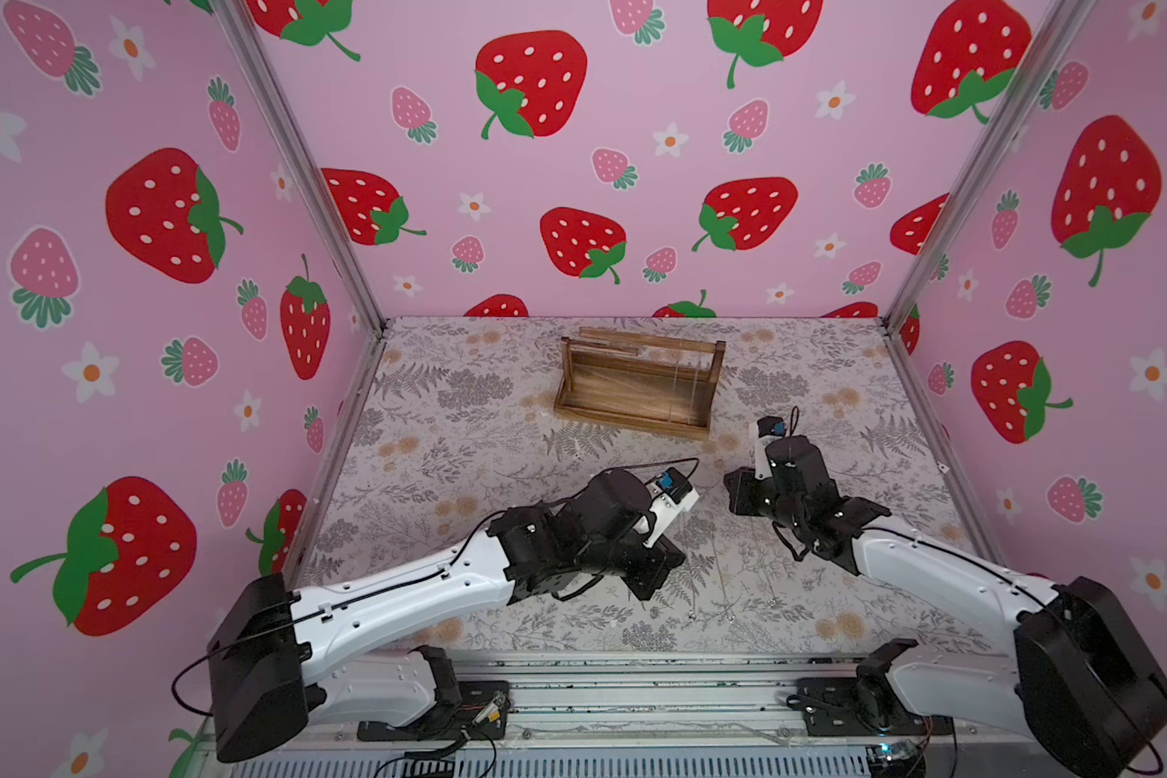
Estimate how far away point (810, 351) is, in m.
1.19
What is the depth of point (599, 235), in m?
1.11
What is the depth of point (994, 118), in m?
0.91
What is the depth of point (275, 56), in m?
0.84
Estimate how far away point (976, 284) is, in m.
1.01
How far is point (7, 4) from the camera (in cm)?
50.6
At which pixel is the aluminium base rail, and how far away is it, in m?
(580, 721), 0.753 m
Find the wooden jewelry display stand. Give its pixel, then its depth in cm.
(611, 376), 113.4 cm
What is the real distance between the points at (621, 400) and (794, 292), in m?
0.48
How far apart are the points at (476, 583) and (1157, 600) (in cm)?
82.1
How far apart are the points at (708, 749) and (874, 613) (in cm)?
32.8
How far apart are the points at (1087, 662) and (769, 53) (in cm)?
85.4
